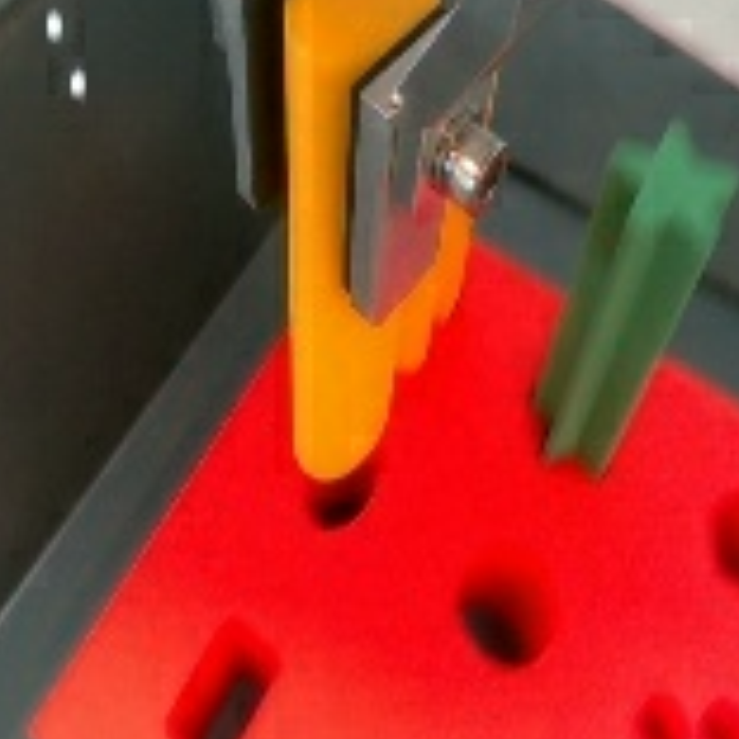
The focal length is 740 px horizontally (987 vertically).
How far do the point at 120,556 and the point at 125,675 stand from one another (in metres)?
0.076

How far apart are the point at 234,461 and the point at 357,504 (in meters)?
0.057

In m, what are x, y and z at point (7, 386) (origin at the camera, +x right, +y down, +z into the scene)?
(-0.145, 0.005, 0.283)

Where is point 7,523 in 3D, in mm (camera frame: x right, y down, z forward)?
(-152, 49, 297)

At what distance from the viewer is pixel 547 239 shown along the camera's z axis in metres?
0.409

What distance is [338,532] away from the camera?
276mm

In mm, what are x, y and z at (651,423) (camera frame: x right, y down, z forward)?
(111, 16, 305)

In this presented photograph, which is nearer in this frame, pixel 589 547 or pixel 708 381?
pixel 589 547

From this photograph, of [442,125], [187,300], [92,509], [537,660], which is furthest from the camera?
[187,300]

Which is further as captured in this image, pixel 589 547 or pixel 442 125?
pixel 589 547

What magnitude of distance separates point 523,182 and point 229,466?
0.227m

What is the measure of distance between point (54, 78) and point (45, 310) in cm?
7.0

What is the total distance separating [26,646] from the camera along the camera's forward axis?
29.8 centimetres

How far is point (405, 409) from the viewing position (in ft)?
0.987

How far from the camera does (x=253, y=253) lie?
395mm

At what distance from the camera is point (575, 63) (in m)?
0.405

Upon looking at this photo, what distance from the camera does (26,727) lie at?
0.284 m

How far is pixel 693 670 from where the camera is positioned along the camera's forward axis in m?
0.263

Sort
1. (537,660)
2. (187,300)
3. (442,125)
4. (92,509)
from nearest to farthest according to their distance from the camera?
1. (442,125)
2. (537,660)
3. (92,509)
4. (187,300)

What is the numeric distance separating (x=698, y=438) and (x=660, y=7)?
0.257 meters

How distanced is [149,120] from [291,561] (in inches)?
6.14

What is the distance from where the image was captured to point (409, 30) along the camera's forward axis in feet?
0.413

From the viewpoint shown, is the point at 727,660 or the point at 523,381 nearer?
the point at 727,660
